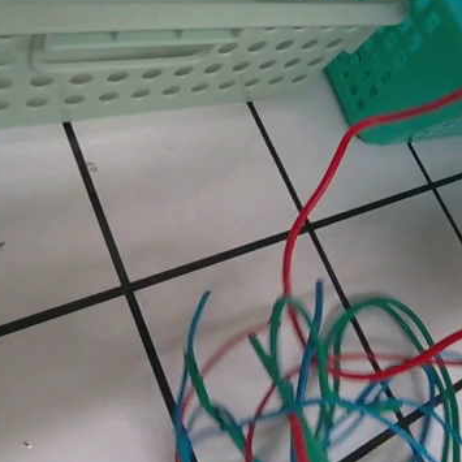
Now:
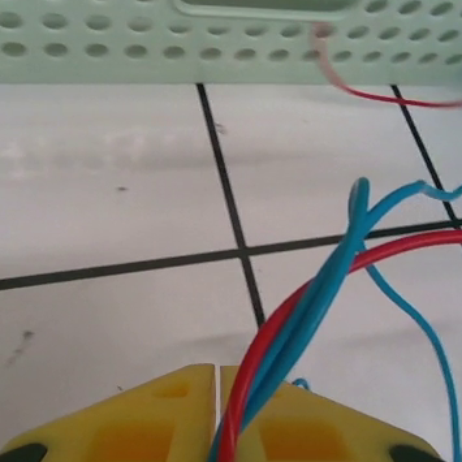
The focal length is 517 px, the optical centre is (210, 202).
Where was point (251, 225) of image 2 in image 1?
[131, 258]
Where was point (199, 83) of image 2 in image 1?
[66, 122]
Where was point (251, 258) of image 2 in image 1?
[136, 293]
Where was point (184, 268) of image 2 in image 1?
[72, 314]
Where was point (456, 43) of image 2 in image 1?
[299, 67]
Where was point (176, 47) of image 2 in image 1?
[39, 98]
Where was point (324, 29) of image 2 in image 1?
[182, 69]
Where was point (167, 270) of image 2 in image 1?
[56, 318]
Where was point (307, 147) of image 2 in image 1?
[176, 174]
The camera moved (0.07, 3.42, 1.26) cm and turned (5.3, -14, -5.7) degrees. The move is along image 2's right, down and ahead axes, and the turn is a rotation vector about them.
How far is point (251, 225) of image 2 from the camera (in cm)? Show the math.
Same point in image 1: (131, 258)
Lens distortion: small
With the camera's turn undone = (131, 258) rotated by (-5.3, 14, 5.7) degrees = (250, 305)
Shift in y = 305 - 225 = 80 px
Pixels from centre = 305 - 202 = 103 px
Depth = (focal length × move down - pixels from centre × move ahead) / shift = (517 × 3.42 - 103 × 1.26) / 80 = (1768.14 - 129.78) / 80 = 1638.36 / 80 = 20.5 cm
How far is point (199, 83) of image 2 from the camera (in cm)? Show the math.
Same point in image 1: (66, 122)
Lens distortion: small
With the camera's turn undone = (66, 122) rotated by (-5.3, 14, 5.7) degrees = (202, 165)
Shift in y = 165 - 83 = 82 px
Pixels from centre = 165 - 202 = -37 px
Depth = (focal length × move down - pixels from centre × move ahead) / shift = (517 × 3.42 - (-37) × 1.26) / 82 = (1768.14 - (-46.62)) / 82 = 1814.76 / 82 = 22.1 cm
